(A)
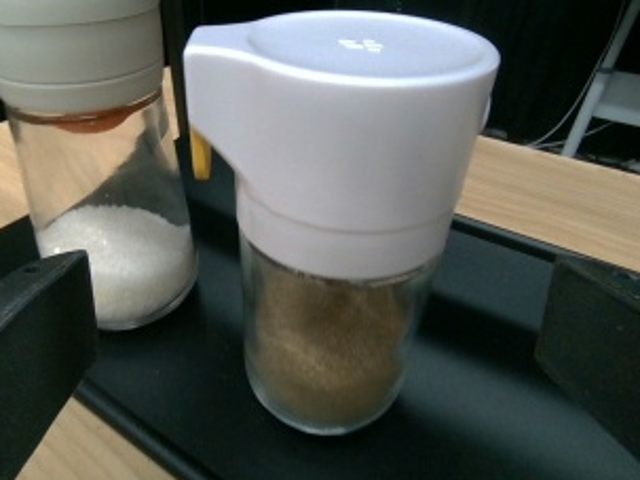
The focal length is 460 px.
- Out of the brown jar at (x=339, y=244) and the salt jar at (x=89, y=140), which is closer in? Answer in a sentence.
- The brown jar is closer.
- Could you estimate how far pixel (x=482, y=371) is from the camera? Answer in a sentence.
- I'd estimate 19.2 cm.
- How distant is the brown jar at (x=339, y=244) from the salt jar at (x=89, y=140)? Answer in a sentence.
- The distance is about 9.2 cm.
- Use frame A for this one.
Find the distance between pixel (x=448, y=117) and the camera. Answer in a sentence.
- I'd estimate 9.2 cm.
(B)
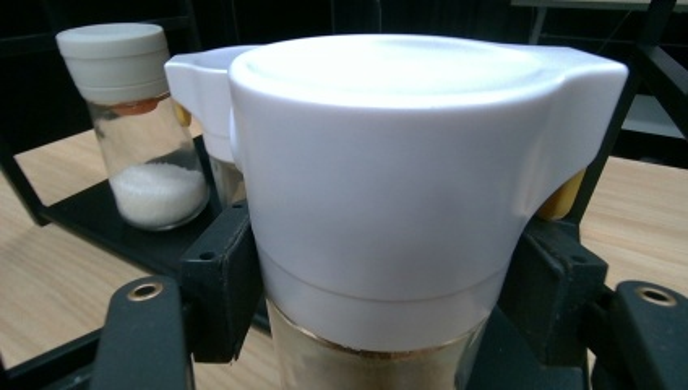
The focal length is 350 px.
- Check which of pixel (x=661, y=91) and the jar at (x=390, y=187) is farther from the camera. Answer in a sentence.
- It's pixel (x=661, y=91).
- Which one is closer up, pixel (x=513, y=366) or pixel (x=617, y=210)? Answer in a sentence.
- I'd say pixel (x=513, y=366).
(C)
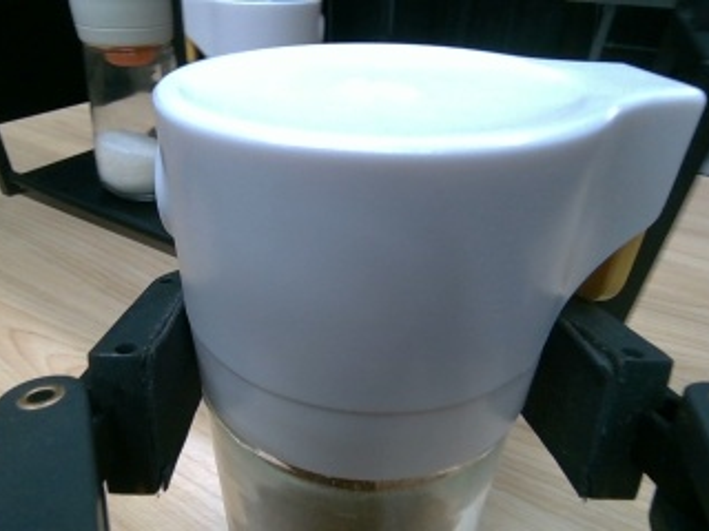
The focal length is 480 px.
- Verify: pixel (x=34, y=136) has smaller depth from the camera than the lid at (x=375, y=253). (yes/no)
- no
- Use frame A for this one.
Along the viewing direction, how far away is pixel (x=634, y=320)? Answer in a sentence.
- That's 7.5 cm.
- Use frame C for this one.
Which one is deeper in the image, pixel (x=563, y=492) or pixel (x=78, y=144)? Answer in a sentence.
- That's pixel (x=78, y=144).
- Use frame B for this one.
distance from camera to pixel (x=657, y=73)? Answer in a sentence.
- It's 16.1 cm away.
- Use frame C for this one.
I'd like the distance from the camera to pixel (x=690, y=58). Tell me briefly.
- Maybe 15.3 cm.
